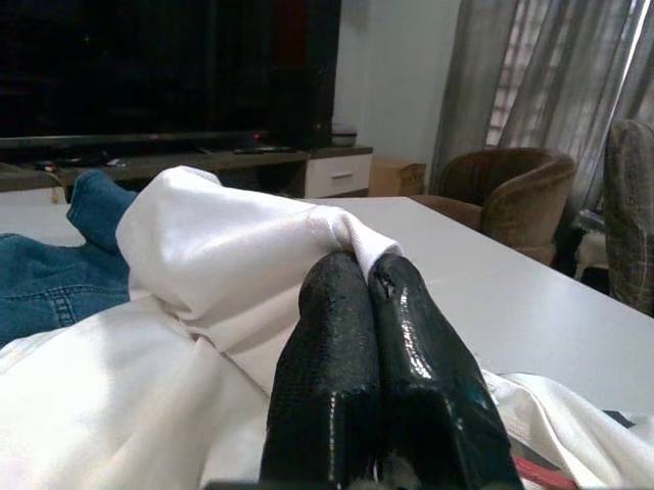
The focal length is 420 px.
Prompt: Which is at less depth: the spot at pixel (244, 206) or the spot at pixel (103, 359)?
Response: The spot at pixel (244, 206) is closer to the camera.

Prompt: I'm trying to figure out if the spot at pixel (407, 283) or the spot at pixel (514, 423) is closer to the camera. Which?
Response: Pretty sure it's the spot at pixel (407, 283).

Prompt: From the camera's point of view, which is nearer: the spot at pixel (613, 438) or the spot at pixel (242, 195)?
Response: The spot at pixel (242, 195), it seems.

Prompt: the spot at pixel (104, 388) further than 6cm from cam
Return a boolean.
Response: true

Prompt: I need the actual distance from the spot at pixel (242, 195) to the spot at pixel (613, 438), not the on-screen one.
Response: About 20.1cm.

